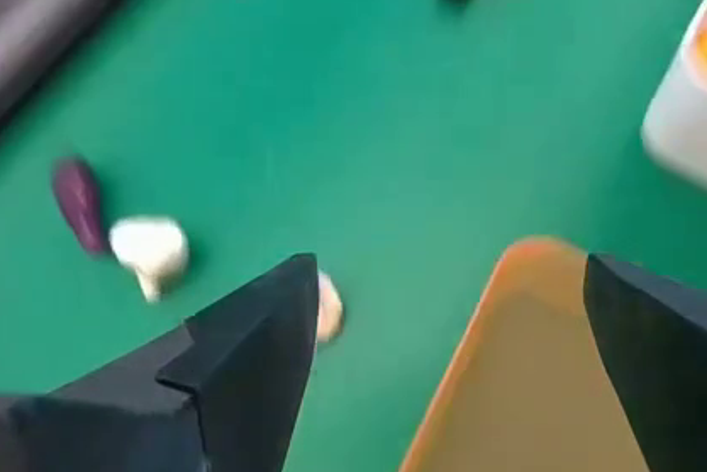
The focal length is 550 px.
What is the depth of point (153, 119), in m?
0.332
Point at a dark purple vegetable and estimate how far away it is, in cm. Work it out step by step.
Pixel: (77, 189)
Edges: (66, 160), (97, 254)
Span in pixels = sqrt((97 - 66)**2 + (254 - 160)**2) = 99 px
True span ~ 5.5 cm
Depth = focal length * true span / span in pixels = 550 * 5.5 / 99 = 30.6 cm
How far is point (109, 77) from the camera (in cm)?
34.4
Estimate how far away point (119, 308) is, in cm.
29.1
